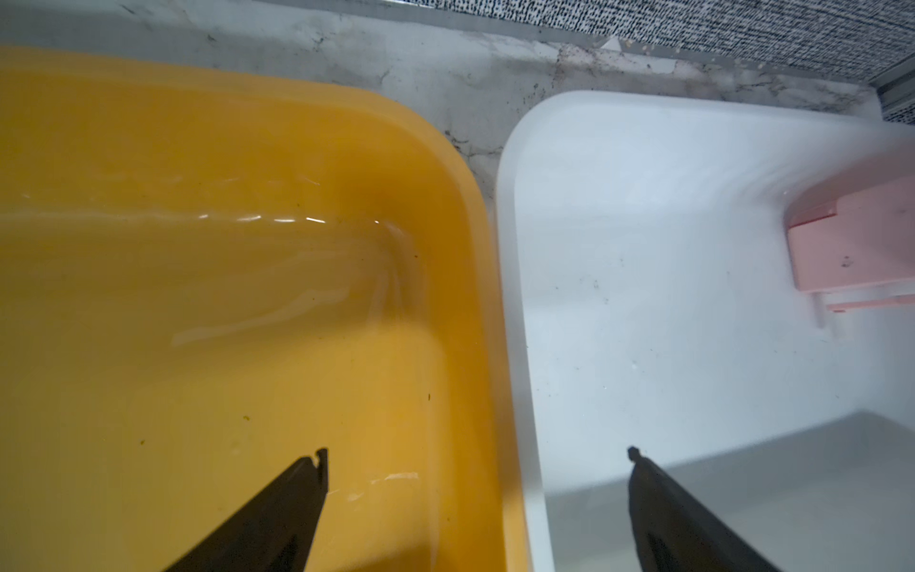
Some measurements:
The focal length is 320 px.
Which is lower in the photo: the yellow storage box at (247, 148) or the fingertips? In the photo, the fingertips appear lower than the yellow storage box at (247, 148).
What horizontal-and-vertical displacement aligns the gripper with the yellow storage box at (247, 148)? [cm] 8.8 cm to the left and 7.8 cm up should do it.
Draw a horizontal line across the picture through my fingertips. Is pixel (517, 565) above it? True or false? False.
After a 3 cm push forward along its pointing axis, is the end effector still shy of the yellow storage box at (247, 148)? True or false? True.
